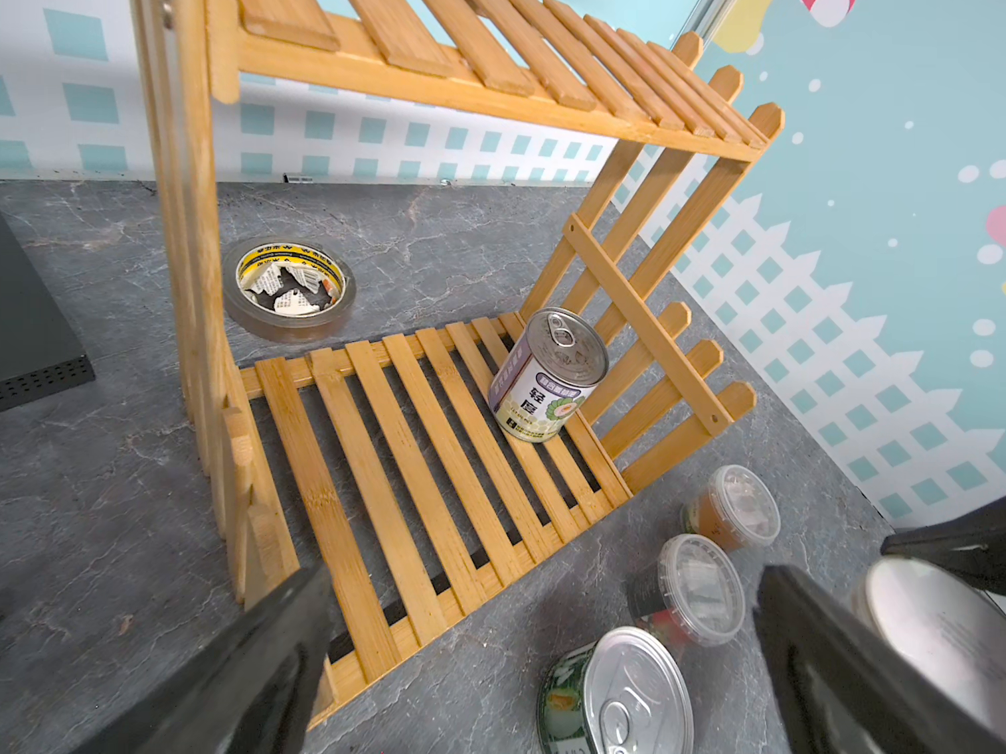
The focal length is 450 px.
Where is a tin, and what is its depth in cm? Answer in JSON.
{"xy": [552, 370], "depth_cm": 33.3}
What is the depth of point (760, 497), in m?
0.415
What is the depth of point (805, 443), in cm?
62.0
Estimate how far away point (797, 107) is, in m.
0.646
